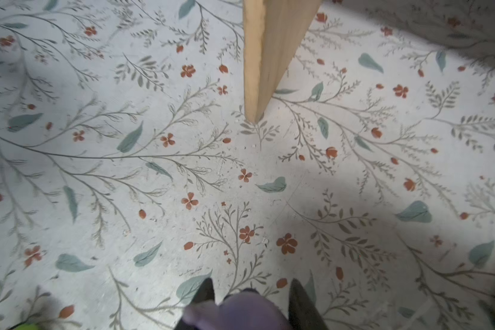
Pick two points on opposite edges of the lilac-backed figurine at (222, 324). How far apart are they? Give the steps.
True size ≈ 3.8 cm
Endpoints: (187, 324), (289, 324)
Apparent size = 289 − 187 = 102 px
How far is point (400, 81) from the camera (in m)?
0.224
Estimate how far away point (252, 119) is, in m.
0.198
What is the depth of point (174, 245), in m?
0.172
